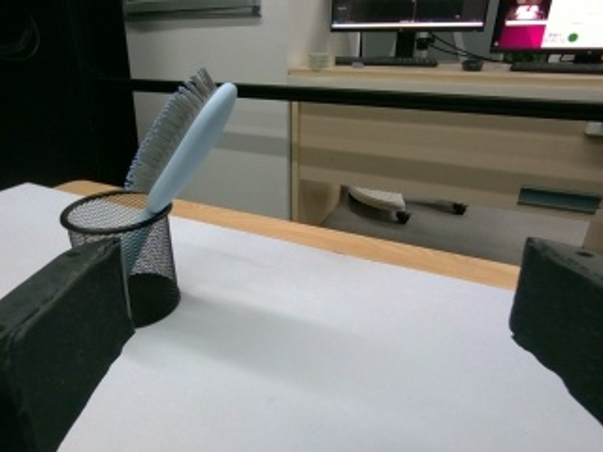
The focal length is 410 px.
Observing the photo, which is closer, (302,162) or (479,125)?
(479,125)

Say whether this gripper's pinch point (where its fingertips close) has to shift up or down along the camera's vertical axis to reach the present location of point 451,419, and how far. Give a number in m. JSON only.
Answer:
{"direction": "down", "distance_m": 0.119}

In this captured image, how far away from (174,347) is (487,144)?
126.1 cm

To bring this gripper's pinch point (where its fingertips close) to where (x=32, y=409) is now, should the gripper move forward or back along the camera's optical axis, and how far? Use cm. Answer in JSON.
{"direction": "back", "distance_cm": 5.3}

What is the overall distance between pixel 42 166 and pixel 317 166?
1049 millimetres

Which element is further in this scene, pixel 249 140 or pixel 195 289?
pixel 249 140

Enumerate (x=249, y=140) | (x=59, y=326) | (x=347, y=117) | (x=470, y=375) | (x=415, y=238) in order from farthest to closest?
(x=415, y=238) > (x=249, y=140) > (x=347, y=117) > (x=470, y=375) > (x=59, y=326)

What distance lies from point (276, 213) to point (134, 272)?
137.5cm

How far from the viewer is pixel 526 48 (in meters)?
1.444

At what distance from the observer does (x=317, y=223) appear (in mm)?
1940

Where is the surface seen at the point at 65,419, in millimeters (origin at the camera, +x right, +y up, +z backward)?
(-40, -33, -67)

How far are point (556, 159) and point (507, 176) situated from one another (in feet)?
0.454

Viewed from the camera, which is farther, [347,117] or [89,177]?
[89,177]

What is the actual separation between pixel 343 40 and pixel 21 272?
6.101 ft

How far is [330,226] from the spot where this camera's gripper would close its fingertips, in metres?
1.861

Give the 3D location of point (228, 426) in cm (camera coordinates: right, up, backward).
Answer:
(-4.7, -12.9, -26.1)

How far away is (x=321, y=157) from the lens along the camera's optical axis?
157.1cm

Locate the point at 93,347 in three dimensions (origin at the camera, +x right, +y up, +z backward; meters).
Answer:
(-0.040, -0.023, -0.076)

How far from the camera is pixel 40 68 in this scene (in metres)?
1.414

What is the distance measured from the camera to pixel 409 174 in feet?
4.813

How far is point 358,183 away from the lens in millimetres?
1560

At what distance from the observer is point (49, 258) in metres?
0.451

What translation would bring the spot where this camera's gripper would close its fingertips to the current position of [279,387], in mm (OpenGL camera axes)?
(-19, -109, -179)

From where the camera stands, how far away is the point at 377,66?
151.2 cm

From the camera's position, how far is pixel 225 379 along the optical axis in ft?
0.977

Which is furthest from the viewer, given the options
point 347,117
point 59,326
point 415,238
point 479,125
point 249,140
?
point 415,238

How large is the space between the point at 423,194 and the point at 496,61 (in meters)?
0.570
